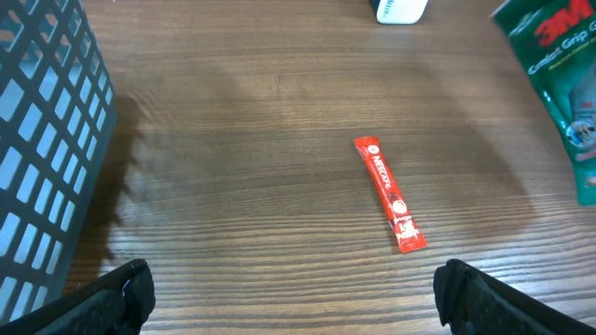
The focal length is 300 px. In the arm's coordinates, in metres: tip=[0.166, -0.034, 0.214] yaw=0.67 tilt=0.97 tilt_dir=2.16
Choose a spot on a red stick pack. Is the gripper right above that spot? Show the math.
Red stick pack: pixel (411, 237)
Going straight down, the gripper lands at: (269, 317)
Gap right in the image ≈ 0.157 m
Gap up in the image ≈ 0.084 m
Image right, in the arm's axes = (cos(yaw), sin(yaw)) = (cos(0.67), sin(0.67)) = (0.784, 0.621)
Image up, in the arm's axes = (-sin(yaw), cos(yaw)) = (-0.621, 0.784)
Move = gap right * image right + gap up * image up = 0.157 * (0.784, 0.621) + 0.084 * (-0.621, 0.784) = (0.071, 0.163) m
Goal = tip + move = (0.166, -0.034) + (0.071, 0.163) = (0.237, 0.129) m
Distance to move = sqrt(0.071^2 + 0.163^2) = 0.178 m
Lined up (within 0.02 m)? 0.178 >= 0.02, so no
